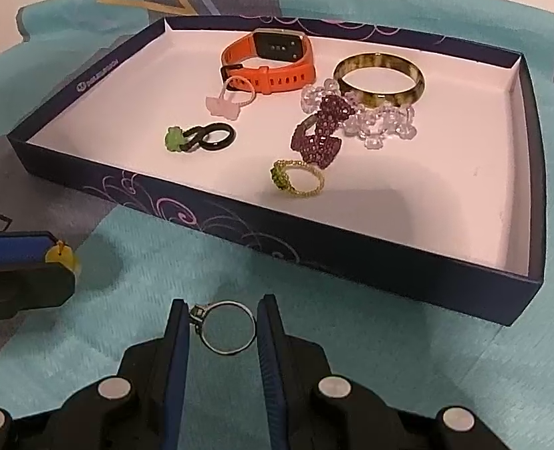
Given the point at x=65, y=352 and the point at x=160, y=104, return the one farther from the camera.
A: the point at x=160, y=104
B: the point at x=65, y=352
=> A
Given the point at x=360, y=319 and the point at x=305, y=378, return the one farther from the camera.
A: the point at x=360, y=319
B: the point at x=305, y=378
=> A
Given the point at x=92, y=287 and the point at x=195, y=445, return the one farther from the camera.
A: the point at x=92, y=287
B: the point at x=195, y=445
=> A
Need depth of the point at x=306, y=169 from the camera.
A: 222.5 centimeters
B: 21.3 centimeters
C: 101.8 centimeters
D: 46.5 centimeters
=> B
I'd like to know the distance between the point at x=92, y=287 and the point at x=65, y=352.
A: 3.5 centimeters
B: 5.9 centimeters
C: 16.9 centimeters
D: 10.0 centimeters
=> A
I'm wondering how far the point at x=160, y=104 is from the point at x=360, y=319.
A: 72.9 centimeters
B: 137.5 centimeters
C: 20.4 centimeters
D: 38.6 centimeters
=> C
